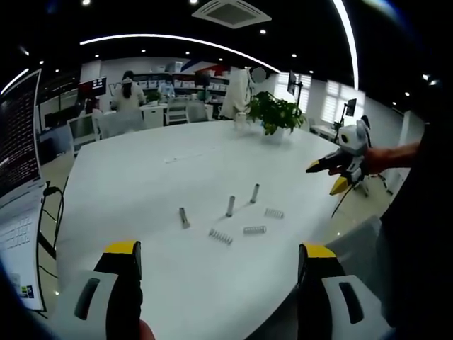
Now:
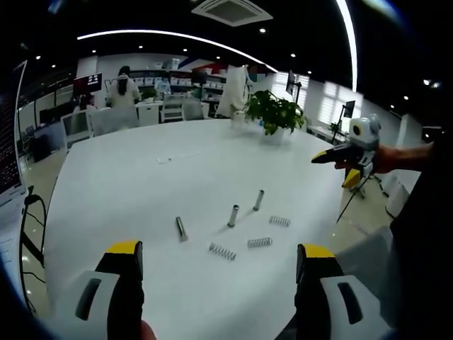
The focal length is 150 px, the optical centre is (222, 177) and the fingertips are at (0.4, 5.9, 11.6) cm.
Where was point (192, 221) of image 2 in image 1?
[194, 211]
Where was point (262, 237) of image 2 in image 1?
[257, 225]
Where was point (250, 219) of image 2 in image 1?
[247, 210]
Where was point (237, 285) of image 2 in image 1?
[233, 266]
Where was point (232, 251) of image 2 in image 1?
[229, 237]
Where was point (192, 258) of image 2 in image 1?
[193, 242]
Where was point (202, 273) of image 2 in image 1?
[201, 255]
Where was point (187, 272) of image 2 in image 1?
[188, 254]
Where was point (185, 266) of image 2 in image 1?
[186, 249]
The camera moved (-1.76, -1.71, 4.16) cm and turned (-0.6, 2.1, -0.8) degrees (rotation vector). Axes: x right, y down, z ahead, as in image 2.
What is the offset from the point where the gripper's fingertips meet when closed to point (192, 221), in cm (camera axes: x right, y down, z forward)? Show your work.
In image 1: (194, 211)
Lens distortion: small
Corrected for the turn = (194, 211) rotated by (0.6, -2.1, 0.8) degrees = (188, 209)
Parallax in y = 209 - 221 = -12 px
Pixels from centre = 209 - 177 = 32 px
Depth = (focal length * move down - pixels from centre * move ahead) / parallax = (150 * (-1.71) - 32 * 4.16) / (-12) = (-256.5 - 133.12) / (-12) = -389.62 / (-12) = 32.5 cm
Right of the camera ≈ -6.7 cm
Down from the camera ≈ 10.0 cm
From the fingertips = (right, down, depth) - fingertips = (-6.7, 10.0, 32.5) - (0.4, 5.9, 11.6) = (-7.1, 4.1, 20.9) cm
Between the fingers? no
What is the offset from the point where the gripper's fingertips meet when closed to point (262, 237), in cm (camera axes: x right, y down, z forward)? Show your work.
In image 1: (257, 225)
Lens distortion: too large to triangulate
Estimated depth ≈ 30.3 cm
Right of the camera ≈ 8.9 cm
Down from the camera ≈ 13.3 cm
From the fingertips = (right, down, depth) - fingertips = (8.9, 13.3, 30.3) - (0.4, 5.9, 11.6) = (8.5, 7.4, 18.7) cm
Between the fingers? no
